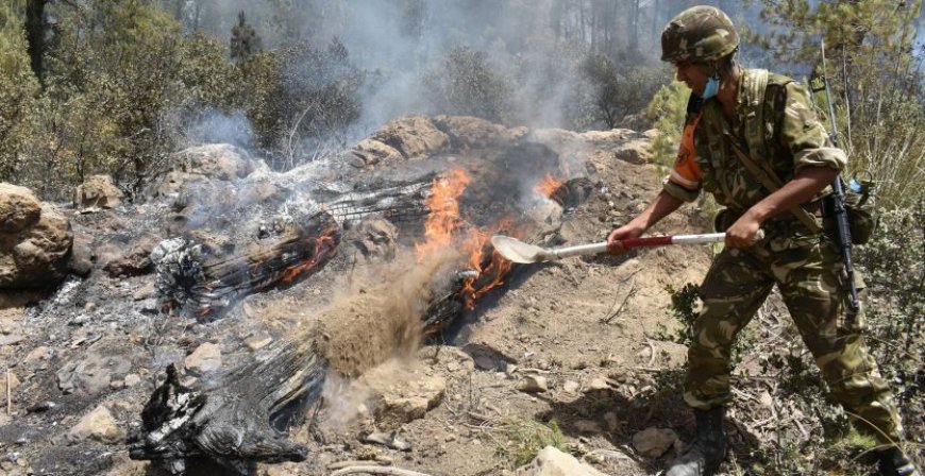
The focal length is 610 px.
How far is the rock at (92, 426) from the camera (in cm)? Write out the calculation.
Opposite edges: (66, 434), (125, 433)
Real size ≈ 30.2 cm
Size in pixels = sqrt((125 - 66)^2 + (434 - 433)^2) = 59 px
Distance = focal length * real size / size in pixels = 610 * 30.2 / 59 = 312.2 cm
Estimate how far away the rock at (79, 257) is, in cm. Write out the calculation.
Opposite edges: (86, 234), (79, 276)
Real size ≈ 34.3 cm
Size in pixels = sqrt((86 - 79)^2 + (276 - 234)^2) = 43 px
Distance = focal length * real size / size in pixels = 610 * 34.3 / 43 = 486.6 cm
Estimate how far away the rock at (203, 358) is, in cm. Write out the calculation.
Opposite edges: (184, 360), (222, 360)
Real size ≈ 23.6 cm
Size in pixels = 222 - 184 = 38 px
Distance = focal length * real size / size in pixels = 610 * 23.6 / 38 = 378.8 cm
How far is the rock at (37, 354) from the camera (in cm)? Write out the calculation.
Opposite edges: (22, 361), (53, 352)
Real size ≈ 21.6 cm
Size in pixels = sqrt((53 - 22)^2 + (361 - 352)^2) = 32 px
Distance = focal length * real size / size in pixels = 610 * 21.6 / 32 = 411.8 cm
